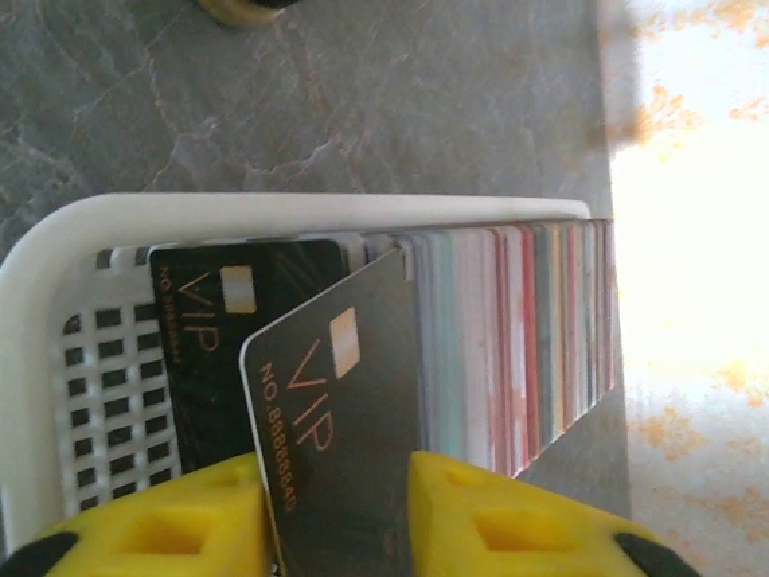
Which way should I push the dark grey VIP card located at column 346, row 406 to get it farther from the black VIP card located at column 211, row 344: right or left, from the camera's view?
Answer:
right
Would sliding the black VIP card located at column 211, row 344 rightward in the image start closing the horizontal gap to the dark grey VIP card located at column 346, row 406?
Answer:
yes
